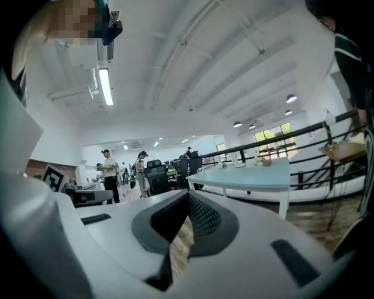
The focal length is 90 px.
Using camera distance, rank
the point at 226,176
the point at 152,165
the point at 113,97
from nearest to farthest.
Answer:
the point at 226,176 → the point at 152,165 → the point at 113,97

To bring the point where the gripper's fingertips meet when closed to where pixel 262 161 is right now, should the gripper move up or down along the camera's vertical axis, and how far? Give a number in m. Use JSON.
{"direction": "down", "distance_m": 0.106}

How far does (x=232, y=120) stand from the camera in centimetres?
621.5

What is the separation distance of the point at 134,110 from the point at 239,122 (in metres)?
5.24

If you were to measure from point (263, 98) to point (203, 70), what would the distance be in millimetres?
4237

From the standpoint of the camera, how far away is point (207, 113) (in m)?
5.39

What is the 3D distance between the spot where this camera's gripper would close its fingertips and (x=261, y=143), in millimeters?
1512

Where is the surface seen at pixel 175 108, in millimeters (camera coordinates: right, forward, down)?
(-647, 4119, -1918)

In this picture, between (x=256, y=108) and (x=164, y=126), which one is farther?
(x=256, y=108)

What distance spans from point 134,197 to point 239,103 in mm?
6968

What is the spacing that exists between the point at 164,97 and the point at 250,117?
238.70 inches

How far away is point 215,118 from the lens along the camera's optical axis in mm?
5674

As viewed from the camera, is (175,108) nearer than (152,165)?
No

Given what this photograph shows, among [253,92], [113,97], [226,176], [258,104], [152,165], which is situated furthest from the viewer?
[258,104]

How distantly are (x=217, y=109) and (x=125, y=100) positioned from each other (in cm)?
492.8

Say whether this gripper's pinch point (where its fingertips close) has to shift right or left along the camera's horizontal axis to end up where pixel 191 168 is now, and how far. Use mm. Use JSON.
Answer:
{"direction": "right", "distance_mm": 99}

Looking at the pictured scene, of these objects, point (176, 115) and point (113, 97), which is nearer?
point (113, 97)

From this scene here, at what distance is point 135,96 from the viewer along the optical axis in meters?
2.64

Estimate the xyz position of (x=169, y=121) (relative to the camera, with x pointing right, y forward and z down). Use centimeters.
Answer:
(-86.4, 400.3, -124.9)

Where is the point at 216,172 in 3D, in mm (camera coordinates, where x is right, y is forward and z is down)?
(382, 1157, 343)

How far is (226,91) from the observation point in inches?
145.46

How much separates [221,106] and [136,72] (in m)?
4.65

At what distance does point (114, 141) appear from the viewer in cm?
265.5

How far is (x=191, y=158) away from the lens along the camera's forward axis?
6.999 feet

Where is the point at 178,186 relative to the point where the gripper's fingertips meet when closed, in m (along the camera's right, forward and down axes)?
(-0.200, 1.818, 0.830)

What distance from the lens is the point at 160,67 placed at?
70.76 inches

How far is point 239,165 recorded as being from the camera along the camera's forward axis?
114.0 cm
